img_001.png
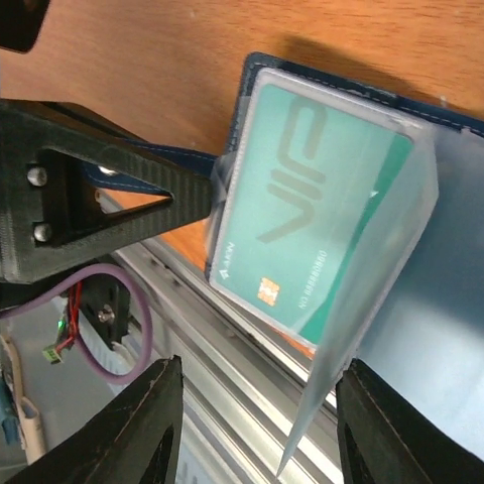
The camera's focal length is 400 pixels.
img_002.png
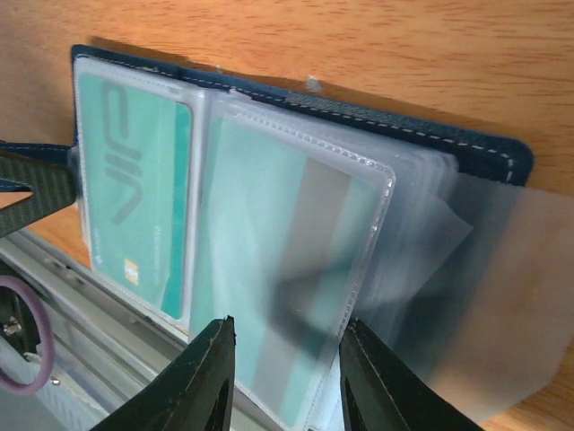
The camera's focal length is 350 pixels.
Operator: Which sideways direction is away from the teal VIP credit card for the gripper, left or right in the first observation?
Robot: left
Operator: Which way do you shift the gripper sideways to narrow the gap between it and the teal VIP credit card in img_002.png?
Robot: left
